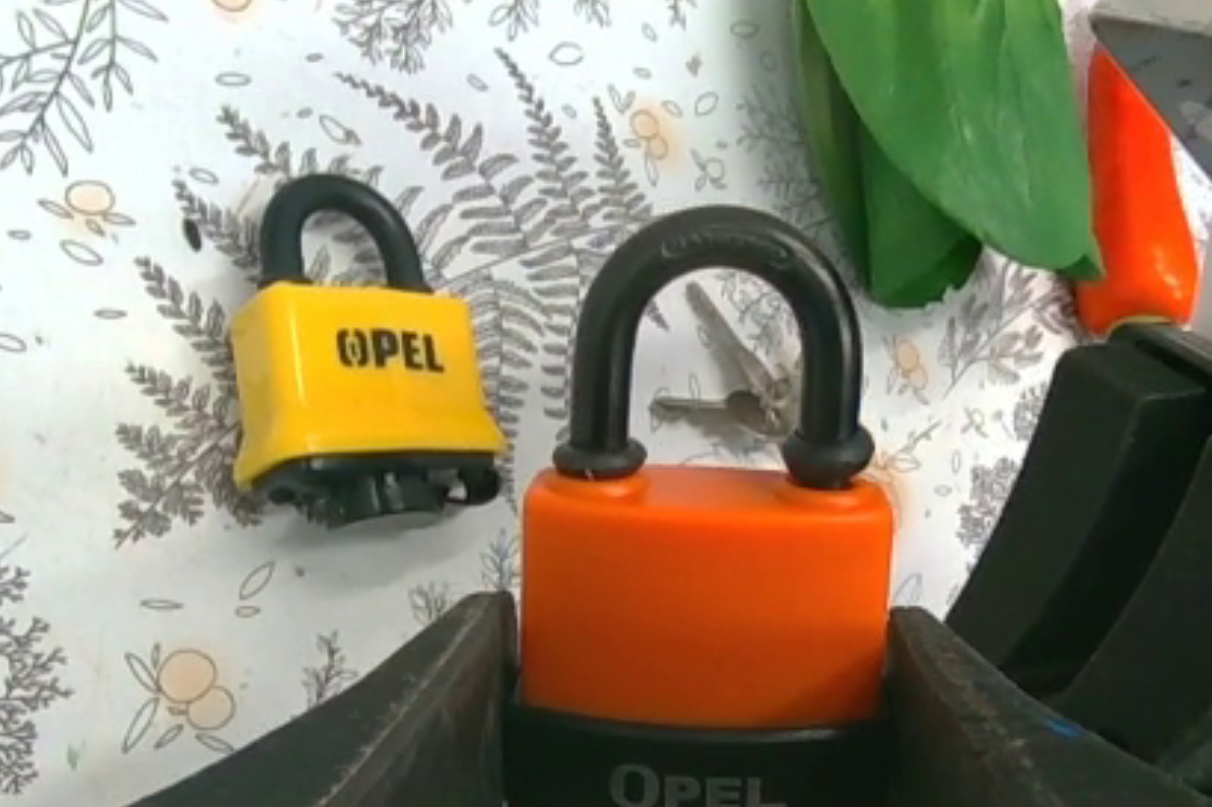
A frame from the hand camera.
<question>From the camera's view, can you rule out the padlock at <368, 424> being to the right of the black shackle at <705, 237>?
A) no
B) yes</question>
<answer>B</answer>
<question>If a scanner read this picture from top to bottom, which of the black shackle at <705, 237> or the padlock at <368, 424> would get scanned first?
A) the black shackle
B) the padlock</question>
<answer>A</answer>
<question>To approach the padlock at <368, 424> from the side facing the black shackle at <705, 237>, do I come in from the right or left, in the camera view?
A) left
B) right</question>
<answer>B</answer>
<question>Rejecting the object shown lower in the frame, which of the padlock at <368, 424> or the black shackle at <705, 237> would be chosen?
A) the black shackle
B) the padlock</question>
<answer>A</answer>
<question>If you set aside whichever of the padlock at <368, 424> and the black shackle at <705, 237> is farther from the camera, is the padlock at <368, 424> what remains?
A) yes
B) no</question>
<answer>B</answer>
